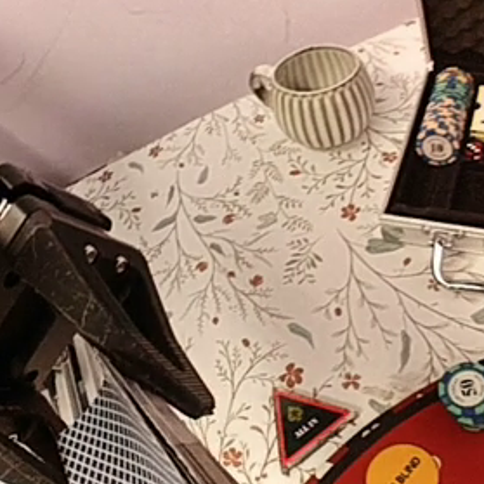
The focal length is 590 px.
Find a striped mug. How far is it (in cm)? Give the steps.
Position in the image: (330, 106)
Edges: (276, 116), (369, 78)
Size in the image = sqrt((369 - 276)**2 + (116 - 78)**2) = 100 px
Physical size ~ 9.6 cm
Distance = focal length * physical size / size in the image = 590 * 9.6 / 100 = 56.6 cm
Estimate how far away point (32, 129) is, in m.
0.668
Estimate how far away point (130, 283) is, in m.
0.213
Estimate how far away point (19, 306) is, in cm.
19.9
